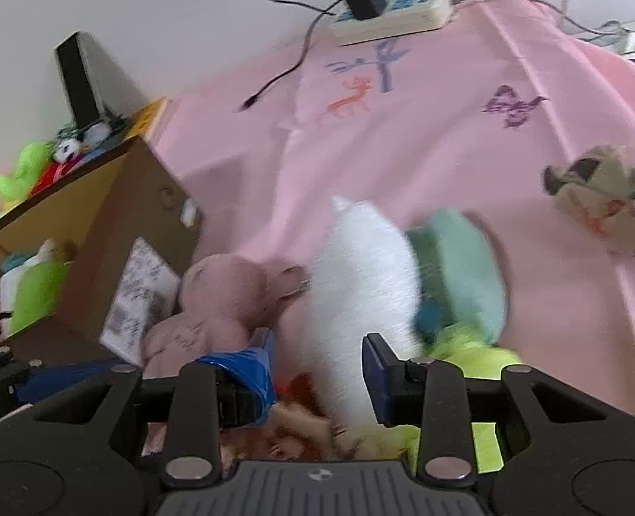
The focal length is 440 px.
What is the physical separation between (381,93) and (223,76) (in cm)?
35.4

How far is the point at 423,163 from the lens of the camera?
342mm

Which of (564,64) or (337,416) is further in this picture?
(564,64)

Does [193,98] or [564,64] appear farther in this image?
[193,98]

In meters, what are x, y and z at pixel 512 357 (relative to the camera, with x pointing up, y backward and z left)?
(-0.045, -0.178, -0.085)

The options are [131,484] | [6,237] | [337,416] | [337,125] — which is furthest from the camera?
[6,237]

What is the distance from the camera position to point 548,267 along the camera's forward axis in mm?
241

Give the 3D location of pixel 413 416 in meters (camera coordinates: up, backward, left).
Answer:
(-0.036, -0.094, -0.022)

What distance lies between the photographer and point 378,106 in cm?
42.5

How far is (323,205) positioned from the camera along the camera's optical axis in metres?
0.368

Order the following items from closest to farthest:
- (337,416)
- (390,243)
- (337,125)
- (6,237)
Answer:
(337,416), (390,243), (337,125), (6,237)

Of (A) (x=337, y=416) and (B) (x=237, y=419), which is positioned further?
(A) (x=337, y=416)

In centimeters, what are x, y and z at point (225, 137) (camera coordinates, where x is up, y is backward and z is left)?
(15.0, -53.0, 11.6)

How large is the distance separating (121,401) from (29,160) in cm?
86.2

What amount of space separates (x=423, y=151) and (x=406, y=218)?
73 mm

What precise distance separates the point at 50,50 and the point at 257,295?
0.681 m

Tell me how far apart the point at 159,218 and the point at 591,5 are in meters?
0.711

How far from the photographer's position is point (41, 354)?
0.277m

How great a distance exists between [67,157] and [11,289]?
36.8 centimetres

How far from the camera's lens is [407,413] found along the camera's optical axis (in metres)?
0.094

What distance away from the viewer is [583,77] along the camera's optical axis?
0.317 metres

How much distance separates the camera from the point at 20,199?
69.4 centimetres

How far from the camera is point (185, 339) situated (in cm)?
28.4
